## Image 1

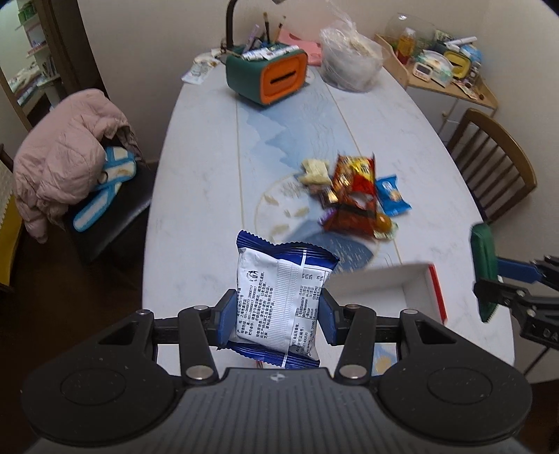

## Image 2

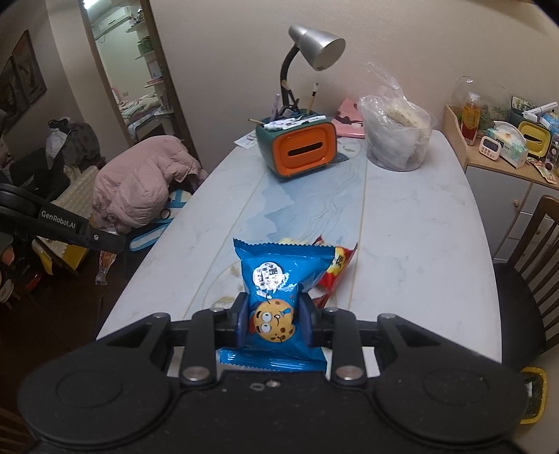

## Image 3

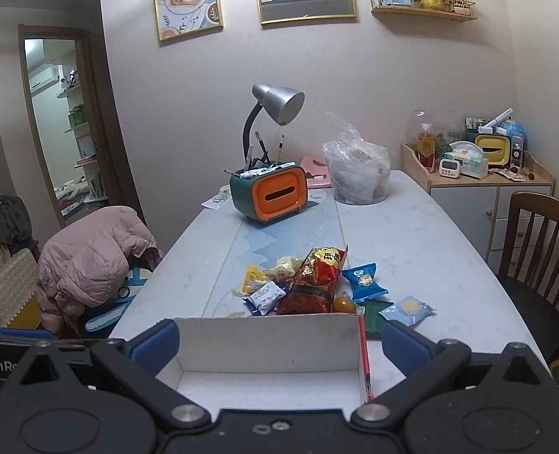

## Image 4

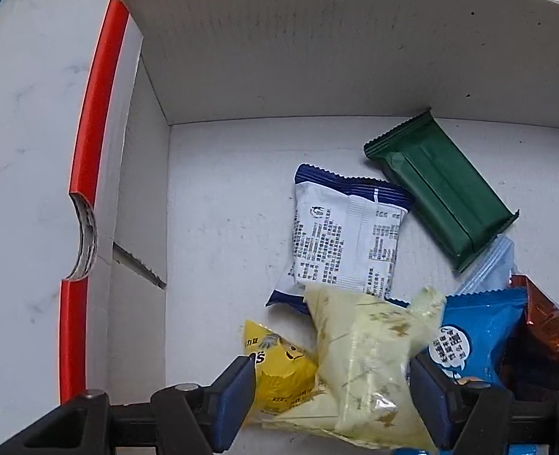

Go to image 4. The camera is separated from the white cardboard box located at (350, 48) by 8.1 inches.
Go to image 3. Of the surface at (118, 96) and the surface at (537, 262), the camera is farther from the surface at (118, 96).
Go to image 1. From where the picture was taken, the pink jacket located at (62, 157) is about 26.5 inches away.
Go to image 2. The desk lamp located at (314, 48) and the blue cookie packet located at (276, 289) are 29.3 inches apart.
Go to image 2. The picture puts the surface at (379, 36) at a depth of 27.2 inches.
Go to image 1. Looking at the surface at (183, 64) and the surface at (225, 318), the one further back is the surface at (183, 64).
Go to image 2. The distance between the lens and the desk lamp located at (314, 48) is 23.5 inches.
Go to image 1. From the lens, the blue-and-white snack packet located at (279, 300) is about 5.7 inches away.
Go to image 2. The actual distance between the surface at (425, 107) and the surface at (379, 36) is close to 13.4 inches.
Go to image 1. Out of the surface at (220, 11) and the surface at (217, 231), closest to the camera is the surface at (217, 231).
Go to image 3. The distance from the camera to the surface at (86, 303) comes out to 40.5 inches.
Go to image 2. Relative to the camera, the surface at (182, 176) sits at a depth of 45.2 inches.
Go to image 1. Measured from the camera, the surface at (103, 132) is 31.8 inches away.
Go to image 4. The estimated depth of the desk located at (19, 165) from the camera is 10.1 inches.
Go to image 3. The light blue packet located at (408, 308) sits 19.1 inches from the camera.
